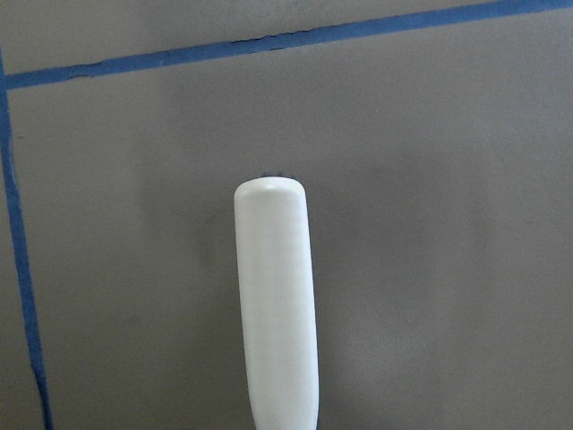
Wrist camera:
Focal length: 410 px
**what is distance of point (472, 100) to the camera
Roughly is fine. Reply in plain English.**
11 inches from the camera.

**Check: point (422, 287) nearer than 30 inches to camera? (Y/N)**
Y

**Tell me the distance from the viewpoint to point (316, 107). Roughly is fine. Reply in plain English.**
The camera is 11 inches from point (316, 107).

**depth of point (180, 178)
Roughly is fine. Reply in plain English.**
I'd estimate 11 inches.

**Range to point (117, 48)? Roughly is fine. Reply in plain English.**
Maybe 11 inches.

